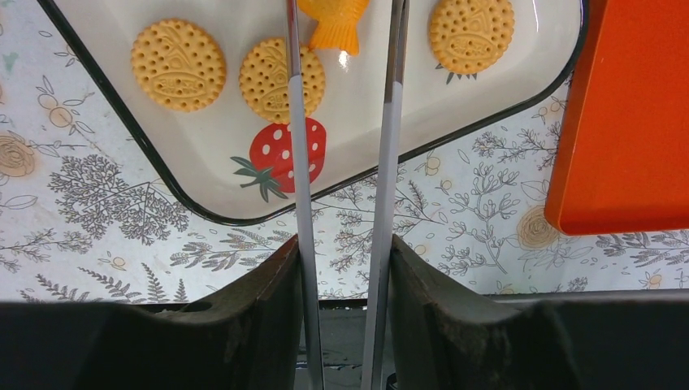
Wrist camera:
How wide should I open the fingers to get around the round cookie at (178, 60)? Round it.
Approx. 2in

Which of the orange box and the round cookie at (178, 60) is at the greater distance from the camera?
The orange box

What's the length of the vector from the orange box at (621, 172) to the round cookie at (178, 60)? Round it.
Approx. 12in

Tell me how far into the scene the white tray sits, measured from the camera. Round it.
Approx. 9in

